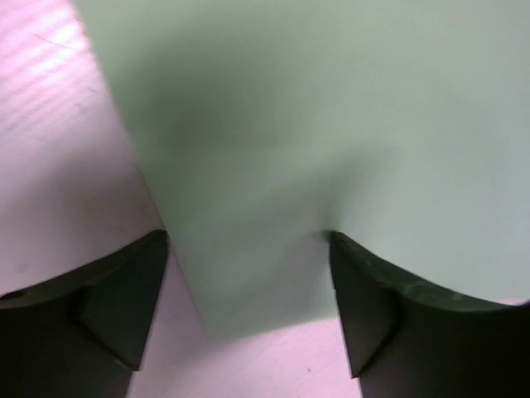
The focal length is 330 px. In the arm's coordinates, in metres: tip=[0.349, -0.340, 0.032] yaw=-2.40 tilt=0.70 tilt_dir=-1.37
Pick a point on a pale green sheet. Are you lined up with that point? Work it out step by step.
Pale green sheet: pixel (284, 120)
Going straight down, the gripper lands at: (235, 226)
Offset right in the picture ≈ 0.026 m
Offset up in the picture ≈ 0.051 m
Picture right, in the arm's axes = (cos(yaw), sin(yaw)) = (cos(-2.40), sin(-2.40)) = (-0.737, -0.675)
Picture up, in the arm's axes = (-sin(yaw), cos(yaw)) = (0.675, -0.737)
Move = offset right × picture right + offset up × picture up = 0.026 × (-0.737, -0.675) + 0.051 × (0.675, -0.737) = (0.015, -0.055) m
Target = tip + move = (0.349, -0.340) + (0.015, -0.055) = (0.364, -0.395) m
Length of the move = √(0.015² + (-0.055)²) = 0.057 m
Lined up (within 0.02 m)? 0.057 ≥ 0.02, so no
